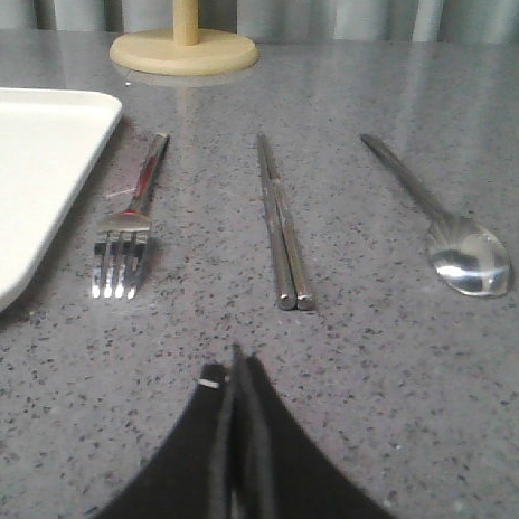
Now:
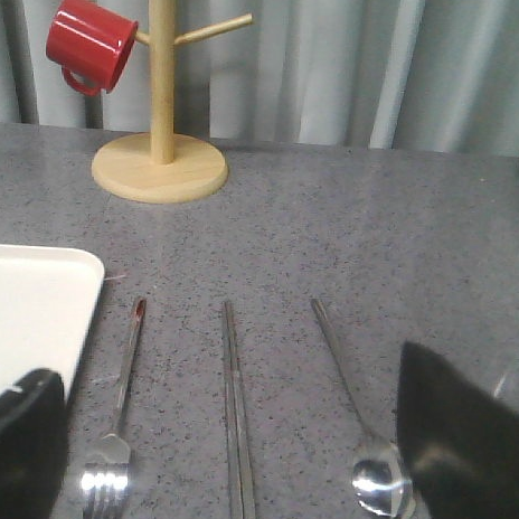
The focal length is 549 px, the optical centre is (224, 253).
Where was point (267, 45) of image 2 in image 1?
out of view
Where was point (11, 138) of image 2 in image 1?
[26, 37]
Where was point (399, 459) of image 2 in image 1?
[485, 247]
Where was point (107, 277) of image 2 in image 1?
[126, 120]
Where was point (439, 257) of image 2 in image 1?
[504, 107]
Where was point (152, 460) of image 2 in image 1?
[179, 246]
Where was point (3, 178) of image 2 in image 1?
[16, 60]
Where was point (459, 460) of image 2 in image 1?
on the gripper
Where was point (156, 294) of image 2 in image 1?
[180, 132]
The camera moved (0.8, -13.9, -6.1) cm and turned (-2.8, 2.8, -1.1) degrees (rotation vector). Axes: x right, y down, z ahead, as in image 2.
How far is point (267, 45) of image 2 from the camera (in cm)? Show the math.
Same point in image 1: out of view, so can't triangulate
Estimated depth ~ 64.9 cm
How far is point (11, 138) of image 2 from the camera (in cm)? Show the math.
Same point in image 1: (26, 37)
Lens distortion: small
Without the rotation = (26, 37) rotated by (2.8, -2.8, 1.1) degrees = (-5, -3)
Shift in y = -3 - 138 = -141 px
Pixels from centre = -3 - 253 = -256 px
Depth = (focal length * move down - pixels from centre * move ahead) / shift = (549 * (-13.9) - (-256) * (-6.1)) / (-141) = (-7631.1 - 1561.6) / (-141) = -9192.7 / (-141) = 65.2 cm
